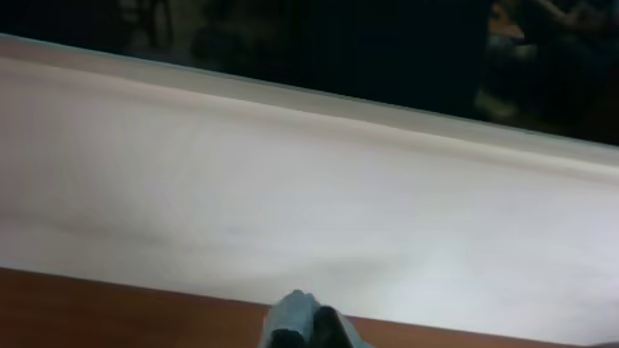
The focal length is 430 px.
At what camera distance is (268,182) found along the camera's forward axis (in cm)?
56.5

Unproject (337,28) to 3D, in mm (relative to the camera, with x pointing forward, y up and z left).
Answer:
(488, 166, -32)

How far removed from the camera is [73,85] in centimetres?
48.9

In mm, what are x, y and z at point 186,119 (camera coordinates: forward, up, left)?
(510, 65, 146)

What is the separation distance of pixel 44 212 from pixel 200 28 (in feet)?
1.19

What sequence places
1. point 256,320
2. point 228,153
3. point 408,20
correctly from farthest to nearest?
point 256,320 > point 228,153 > point 408,20

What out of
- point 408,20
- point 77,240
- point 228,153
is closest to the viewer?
point 408,20

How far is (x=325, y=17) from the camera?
48.3 cm

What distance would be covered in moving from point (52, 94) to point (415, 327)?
25.92 inches

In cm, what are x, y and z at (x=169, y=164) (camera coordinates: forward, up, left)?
(55.3, 1.3, 18.0)

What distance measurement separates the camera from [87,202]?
60.0 centimetres

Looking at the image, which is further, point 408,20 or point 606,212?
point 606,212

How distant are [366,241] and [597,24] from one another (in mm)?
390

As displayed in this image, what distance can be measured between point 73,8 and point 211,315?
482mm

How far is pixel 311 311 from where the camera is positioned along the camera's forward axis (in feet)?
0.29

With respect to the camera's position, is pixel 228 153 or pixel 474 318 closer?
pixel 228 153

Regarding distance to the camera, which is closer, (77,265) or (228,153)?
(228,153)

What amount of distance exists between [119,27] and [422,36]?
0.35 meters

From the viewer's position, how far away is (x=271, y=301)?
0.72 metres

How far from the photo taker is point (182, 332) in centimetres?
66.7

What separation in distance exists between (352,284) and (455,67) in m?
0.37

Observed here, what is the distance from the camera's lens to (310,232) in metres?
0.62

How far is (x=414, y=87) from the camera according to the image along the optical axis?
52.6cm
